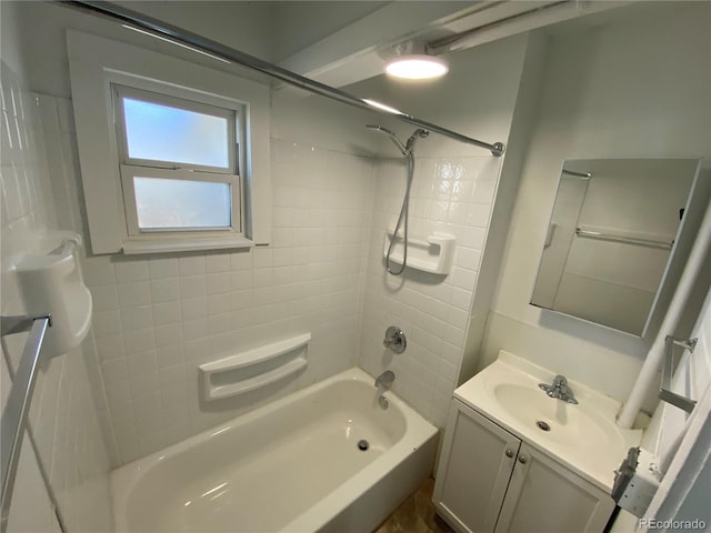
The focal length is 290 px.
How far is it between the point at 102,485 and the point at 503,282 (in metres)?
2.06

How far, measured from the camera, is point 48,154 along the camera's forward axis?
99cm

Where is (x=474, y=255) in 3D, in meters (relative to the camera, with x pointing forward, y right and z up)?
(1.46, 0.61, 0.05)

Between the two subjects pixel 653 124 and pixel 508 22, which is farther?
pixel 653 124

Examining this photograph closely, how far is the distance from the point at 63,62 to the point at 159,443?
169cm

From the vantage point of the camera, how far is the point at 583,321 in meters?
1.35

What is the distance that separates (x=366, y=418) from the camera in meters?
2.11

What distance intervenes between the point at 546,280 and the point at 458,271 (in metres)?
0.42

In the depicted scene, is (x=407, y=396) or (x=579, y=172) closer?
(x=579, y=172)

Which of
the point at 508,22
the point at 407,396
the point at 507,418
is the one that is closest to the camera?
the point at 508,22

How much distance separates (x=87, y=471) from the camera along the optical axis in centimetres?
93

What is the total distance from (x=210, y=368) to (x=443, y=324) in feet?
4.23

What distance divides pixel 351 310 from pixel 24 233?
1.72m

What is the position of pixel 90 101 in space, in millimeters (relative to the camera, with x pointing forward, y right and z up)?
(1019, -936, 583)

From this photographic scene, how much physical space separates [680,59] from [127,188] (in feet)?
7.23

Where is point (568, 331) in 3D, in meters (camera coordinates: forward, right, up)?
(1.42, 1.05, -0.32)

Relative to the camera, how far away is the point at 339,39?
1111 millimetres

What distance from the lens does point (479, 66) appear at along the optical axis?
1355mm

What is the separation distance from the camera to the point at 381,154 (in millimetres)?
1865

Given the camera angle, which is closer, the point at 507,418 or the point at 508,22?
the point at 508,22

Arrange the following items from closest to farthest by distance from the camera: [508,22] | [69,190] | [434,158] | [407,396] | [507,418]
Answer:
[508,22] < [69,190] < [507,418] < [434,158] < [407,396]

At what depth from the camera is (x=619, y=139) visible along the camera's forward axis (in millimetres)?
1220

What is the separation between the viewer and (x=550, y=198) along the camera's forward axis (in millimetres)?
1415
